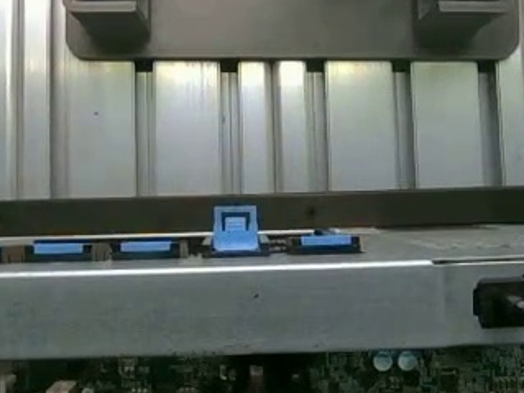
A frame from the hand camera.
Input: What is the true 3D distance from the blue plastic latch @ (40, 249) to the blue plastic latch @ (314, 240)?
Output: ~6 centimeters
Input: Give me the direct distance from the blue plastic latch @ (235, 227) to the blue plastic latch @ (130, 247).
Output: ~3 centimeters
